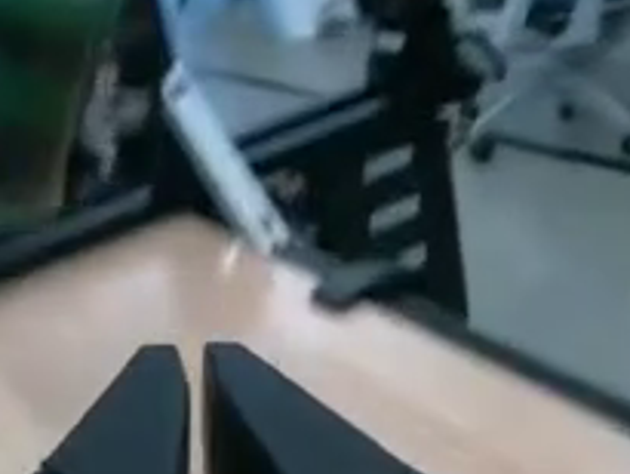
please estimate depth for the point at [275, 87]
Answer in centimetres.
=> Maybe 369.7 cm.
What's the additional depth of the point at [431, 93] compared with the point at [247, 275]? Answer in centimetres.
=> 20.5 cm farther.
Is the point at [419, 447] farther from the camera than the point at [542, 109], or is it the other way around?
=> The point at [542, 109] is deeper.
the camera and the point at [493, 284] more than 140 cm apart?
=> yes
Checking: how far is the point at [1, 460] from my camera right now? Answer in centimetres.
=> 46.7 cm or so.
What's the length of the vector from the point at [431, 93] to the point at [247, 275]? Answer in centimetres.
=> Estimated: 27.9 cm.
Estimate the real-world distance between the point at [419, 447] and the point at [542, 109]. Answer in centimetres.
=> Best guess: 278.5 cm.
